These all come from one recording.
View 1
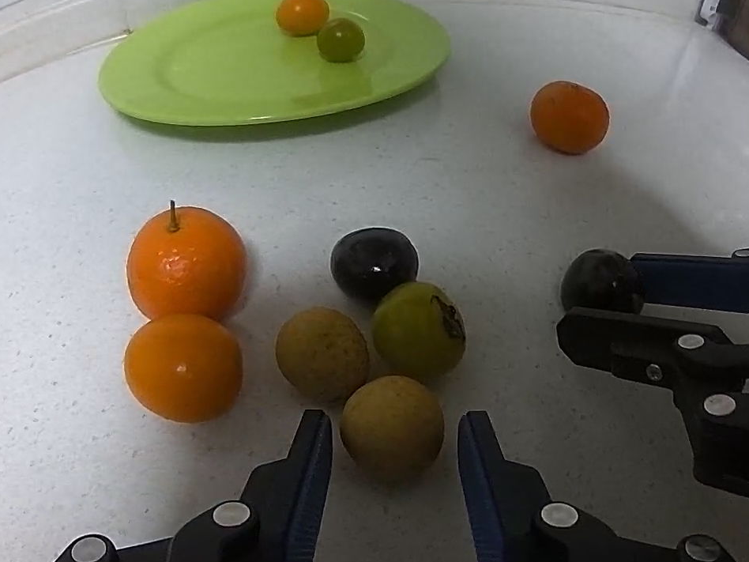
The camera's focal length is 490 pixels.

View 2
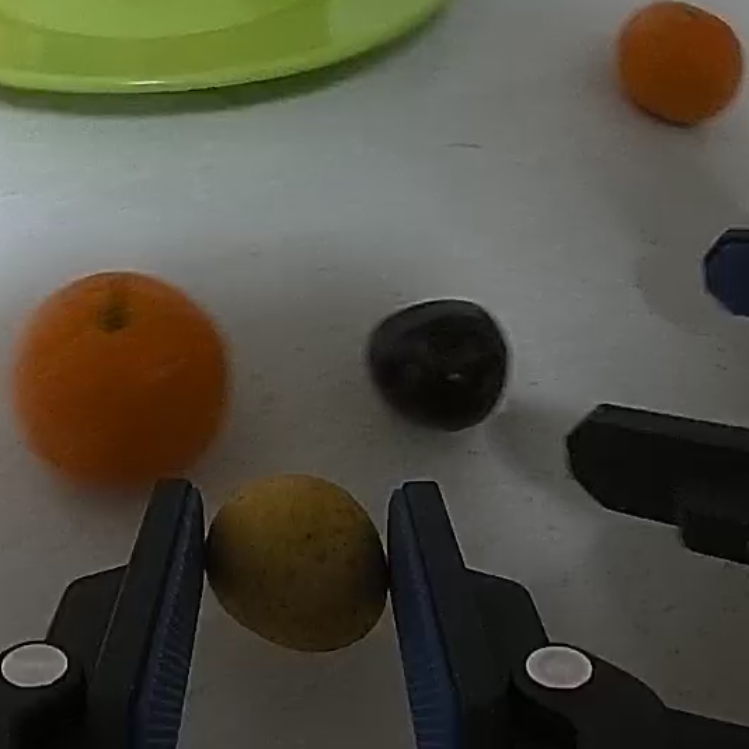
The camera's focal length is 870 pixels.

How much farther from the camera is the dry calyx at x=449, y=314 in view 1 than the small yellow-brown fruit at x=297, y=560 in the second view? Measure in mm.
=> 21 mm
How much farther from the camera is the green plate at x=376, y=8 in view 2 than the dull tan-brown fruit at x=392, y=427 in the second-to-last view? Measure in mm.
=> 128 mm
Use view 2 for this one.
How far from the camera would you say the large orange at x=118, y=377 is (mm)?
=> Roughly 140 mm
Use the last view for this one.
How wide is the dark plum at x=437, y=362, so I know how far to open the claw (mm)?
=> Roughly 28 mm
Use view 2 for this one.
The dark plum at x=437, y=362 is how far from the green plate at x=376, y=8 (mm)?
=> Roughly 129 mm
